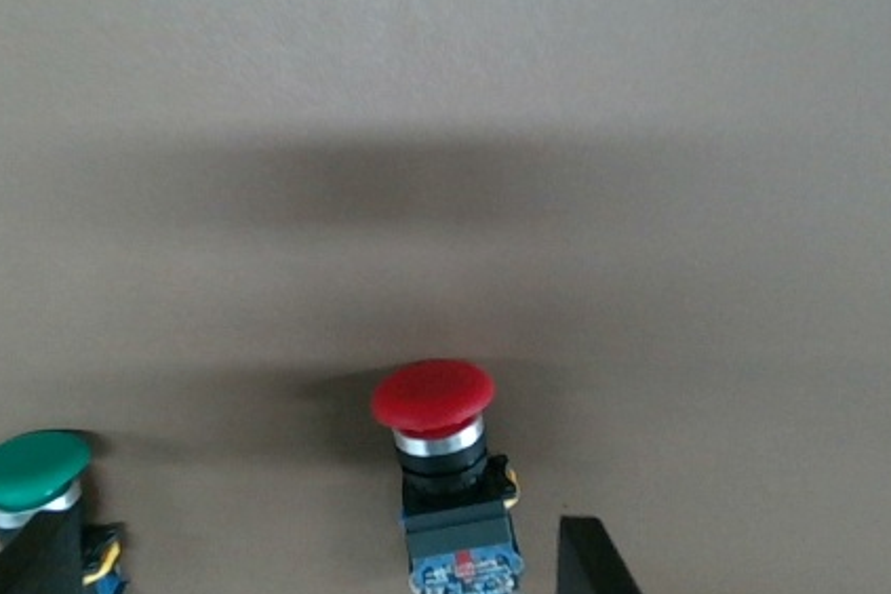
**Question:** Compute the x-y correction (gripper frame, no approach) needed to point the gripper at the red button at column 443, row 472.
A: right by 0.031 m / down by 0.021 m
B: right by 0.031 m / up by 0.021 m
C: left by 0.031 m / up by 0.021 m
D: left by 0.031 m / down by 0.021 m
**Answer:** A

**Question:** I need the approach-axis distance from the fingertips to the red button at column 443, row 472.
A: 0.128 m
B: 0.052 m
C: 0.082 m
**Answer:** C

